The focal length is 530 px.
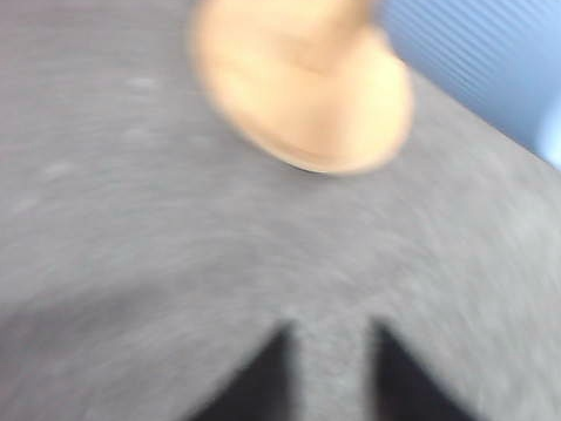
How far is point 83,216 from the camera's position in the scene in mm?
256

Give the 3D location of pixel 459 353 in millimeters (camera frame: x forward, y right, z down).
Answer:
(305, 105, 84)

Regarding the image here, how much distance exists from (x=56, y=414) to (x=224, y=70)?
0.626ft

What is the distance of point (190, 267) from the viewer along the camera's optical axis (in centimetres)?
26.5

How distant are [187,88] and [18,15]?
0.089 metres

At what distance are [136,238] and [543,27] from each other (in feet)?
0.638

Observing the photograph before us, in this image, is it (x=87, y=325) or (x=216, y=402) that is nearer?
(x=216, y=402)

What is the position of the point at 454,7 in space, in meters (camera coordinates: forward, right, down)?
(0.187, 0.062, -0.073)

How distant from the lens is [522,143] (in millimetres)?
196

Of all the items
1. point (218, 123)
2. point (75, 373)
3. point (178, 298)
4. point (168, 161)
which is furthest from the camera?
point (218, 123)

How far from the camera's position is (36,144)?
0.262 m

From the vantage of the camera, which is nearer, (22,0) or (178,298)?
(178,298)

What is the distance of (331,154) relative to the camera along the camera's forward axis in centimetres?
31.6

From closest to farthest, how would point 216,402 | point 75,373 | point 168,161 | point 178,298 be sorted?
point 216,402, point 75,373, point 178,298, point 168,161

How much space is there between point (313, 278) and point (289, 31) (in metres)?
0.162

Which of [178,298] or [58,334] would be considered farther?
[178,298]

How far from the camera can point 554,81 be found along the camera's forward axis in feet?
0.576

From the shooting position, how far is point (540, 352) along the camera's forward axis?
0.331 metres

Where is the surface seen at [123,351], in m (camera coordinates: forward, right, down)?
(0.237, -0.066, 0.060)

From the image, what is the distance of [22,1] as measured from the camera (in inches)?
11.50

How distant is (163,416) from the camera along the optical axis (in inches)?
9.13

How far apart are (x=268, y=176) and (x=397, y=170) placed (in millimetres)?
96

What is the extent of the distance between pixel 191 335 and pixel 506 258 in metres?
0.223
